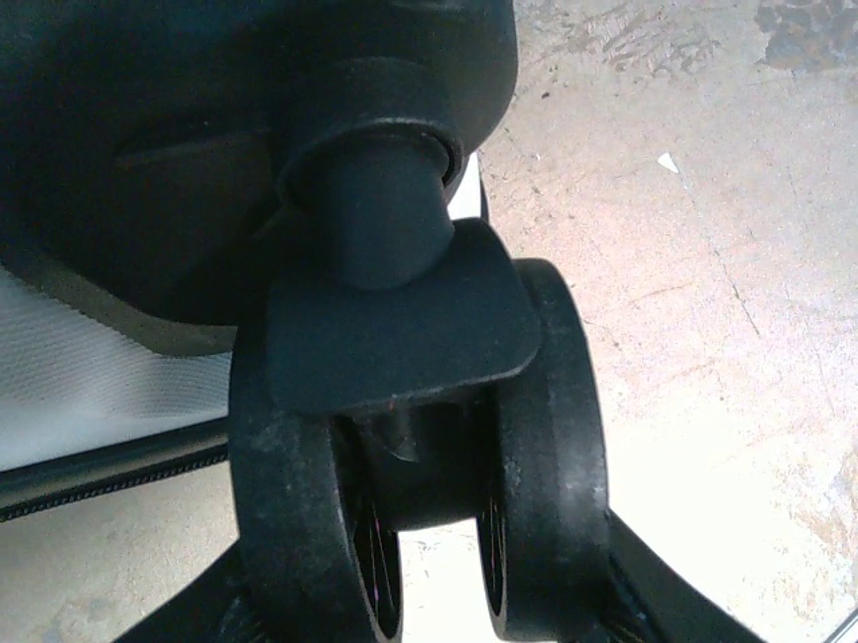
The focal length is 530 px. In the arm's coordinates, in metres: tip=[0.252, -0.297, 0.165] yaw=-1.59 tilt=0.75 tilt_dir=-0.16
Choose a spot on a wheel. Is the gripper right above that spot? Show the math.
Wheel: at (543, 521)
Going straight down, the gripper lands at: (435, 503)
Offset right in the picture: about 0.007 m
Offset up in the picture: about 0.000 m
Picture right, in the arm's axes = (cos(yaw), sin(yaw)) = (cos(-1.59), sin(-1.59)) = (-0.019, -1.000)
Picture up, in the arm's axes = (-sin(yaw), cos(yaw)) = (1.000, -0.019)
Move = offset right * picture right + offset up * picture up = 0.007 * (-0.019, -1.000) + 0.000 * (1.000, -0.019) = (0.000, -0.007) m
Target = tip + move = (0.252, -0.297) + (0.000, -0.007) = (0.252, -0.304) m
Distance to move = sqrt(0.000^2 + (-0.007)^2) = 0.007 m
Lined up (within 0.02 m)? 0.007 < 0.02, so yes
